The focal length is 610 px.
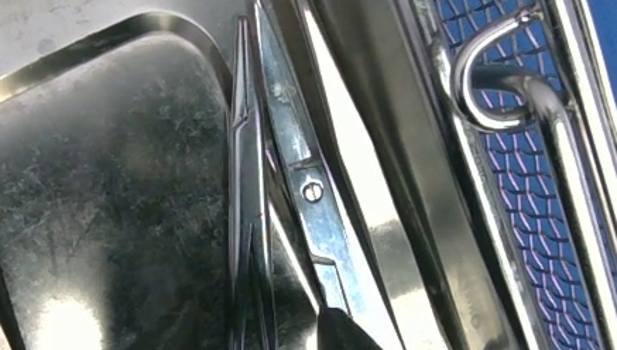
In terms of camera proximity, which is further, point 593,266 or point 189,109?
point 189,109

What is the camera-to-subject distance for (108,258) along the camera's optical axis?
0.474ft

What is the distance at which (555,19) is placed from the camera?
0.310 ft

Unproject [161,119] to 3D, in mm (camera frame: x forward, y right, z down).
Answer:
(144, -35, -13)

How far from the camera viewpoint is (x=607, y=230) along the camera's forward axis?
0.331ft

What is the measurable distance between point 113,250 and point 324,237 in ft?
0.171

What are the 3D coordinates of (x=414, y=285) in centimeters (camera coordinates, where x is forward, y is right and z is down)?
(15.6, 2.7, 2.9)

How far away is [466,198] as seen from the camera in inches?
4.69

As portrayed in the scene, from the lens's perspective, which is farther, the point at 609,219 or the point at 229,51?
the point at 229,51

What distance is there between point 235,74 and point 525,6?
71 millimetres

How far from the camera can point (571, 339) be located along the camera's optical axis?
0.117m

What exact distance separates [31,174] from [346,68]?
0.077 meters

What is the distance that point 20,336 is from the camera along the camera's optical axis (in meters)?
0.142

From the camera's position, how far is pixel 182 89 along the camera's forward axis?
14.5cm

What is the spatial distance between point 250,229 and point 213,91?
3.4cm

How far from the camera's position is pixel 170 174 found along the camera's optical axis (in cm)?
14.6

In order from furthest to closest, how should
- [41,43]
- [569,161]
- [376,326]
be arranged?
[376,326]
[41,43]
[569,161]

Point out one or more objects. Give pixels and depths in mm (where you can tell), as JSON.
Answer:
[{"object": "smaller solid steel tray", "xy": [93, 182], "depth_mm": 142}, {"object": "slim ring-handled clamp", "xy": [243, 225]}]
